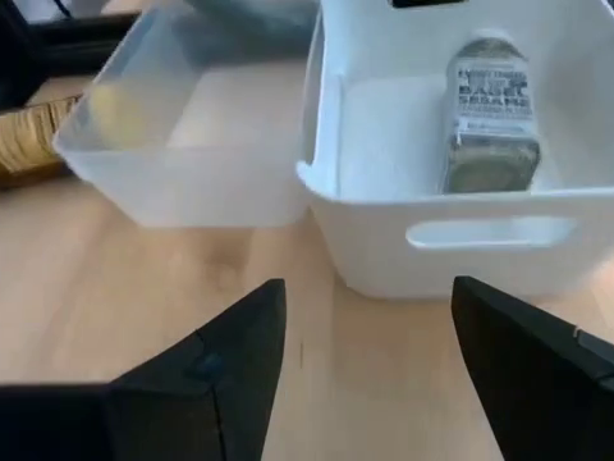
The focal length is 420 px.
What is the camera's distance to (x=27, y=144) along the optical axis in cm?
26.2

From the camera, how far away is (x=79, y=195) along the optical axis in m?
0.283

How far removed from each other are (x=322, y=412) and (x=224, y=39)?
289mm

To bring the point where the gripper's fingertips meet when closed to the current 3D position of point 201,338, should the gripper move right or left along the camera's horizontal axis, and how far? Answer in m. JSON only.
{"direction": "left", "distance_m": 0.033}

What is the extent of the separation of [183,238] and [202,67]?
0.172 meters

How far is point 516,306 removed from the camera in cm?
8.6

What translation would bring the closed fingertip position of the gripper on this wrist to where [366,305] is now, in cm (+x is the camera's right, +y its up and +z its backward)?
(1.4, -1.7, -9.0)

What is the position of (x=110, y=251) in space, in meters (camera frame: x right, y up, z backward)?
(-0.115, -0.012, -0.247)

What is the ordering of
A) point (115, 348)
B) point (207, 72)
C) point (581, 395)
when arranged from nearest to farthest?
point (581, 395), point (115, 348), point (207, 72)

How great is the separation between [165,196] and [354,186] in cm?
10.5

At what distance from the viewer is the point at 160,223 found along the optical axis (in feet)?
0.803

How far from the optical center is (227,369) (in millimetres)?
64

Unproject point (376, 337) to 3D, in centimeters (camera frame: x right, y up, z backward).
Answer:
(3.2, -4.9, -18.8)

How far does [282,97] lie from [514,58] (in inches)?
6.29

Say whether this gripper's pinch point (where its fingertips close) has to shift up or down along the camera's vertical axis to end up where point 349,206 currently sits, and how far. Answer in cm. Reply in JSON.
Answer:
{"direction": "up", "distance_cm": 2.7}

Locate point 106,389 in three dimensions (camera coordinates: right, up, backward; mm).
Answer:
(-18, -14, -37)

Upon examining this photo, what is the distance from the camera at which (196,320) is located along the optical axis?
0.685 feet

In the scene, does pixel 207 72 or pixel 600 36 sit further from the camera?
pixel 207 72

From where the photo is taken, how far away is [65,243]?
0.257m

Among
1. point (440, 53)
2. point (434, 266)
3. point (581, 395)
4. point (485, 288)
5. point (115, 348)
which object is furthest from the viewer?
point (440, 53)

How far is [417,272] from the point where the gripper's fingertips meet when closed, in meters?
0.079

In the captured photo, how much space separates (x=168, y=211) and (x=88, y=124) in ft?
0.203

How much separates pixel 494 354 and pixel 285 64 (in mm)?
305

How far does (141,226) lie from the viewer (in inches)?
9.94

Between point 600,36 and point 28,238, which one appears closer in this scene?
point 600,36

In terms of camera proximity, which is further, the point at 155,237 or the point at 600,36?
the point at 155,237

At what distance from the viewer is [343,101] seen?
29.3 centimetres
